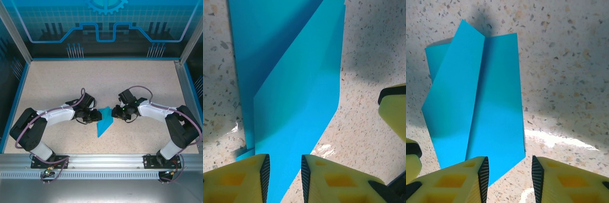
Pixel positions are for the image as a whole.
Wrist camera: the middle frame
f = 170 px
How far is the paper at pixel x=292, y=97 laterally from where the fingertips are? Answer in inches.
0.2 in right
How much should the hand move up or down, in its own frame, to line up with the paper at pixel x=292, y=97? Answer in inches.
0.7 in up
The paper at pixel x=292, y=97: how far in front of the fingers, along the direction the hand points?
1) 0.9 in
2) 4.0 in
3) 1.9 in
3
